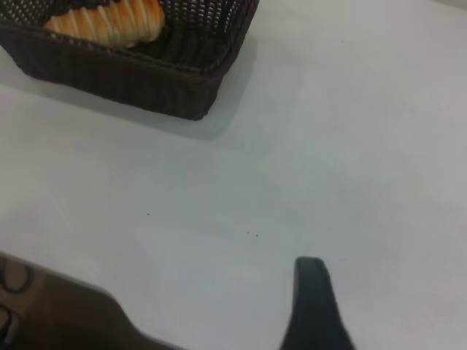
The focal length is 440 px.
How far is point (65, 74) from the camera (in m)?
0.51
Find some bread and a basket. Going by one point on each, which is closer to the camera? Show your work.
Bread: at (110, 22), depth ~ 53.3 cm
Basket: at (123, 76), depth ~ 47.3 cm
Comparison: 47.3 < 53.3
Closer: basket
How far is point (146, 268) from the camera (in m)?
0.44
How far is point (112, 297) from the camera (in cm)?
42.7
